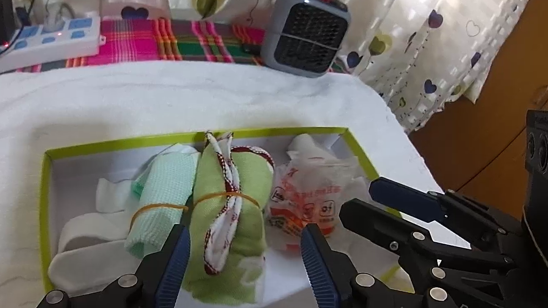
**In the frame, which way do you look from the green towel at pixel <234, 282> to find the small grey heater: down or up? Answer in JSON.**
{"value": "up"}

**From this view, does the green towel at pixel <234, 282> appear wider than 1 inch? Answer in JSON.**
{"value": true}

**Which is true of the small grey heater compared with the green towel at pixel <234, 282>: it is farther from the camera, or it is closer to the camera? Answer in JSON.**
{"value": "farther"}

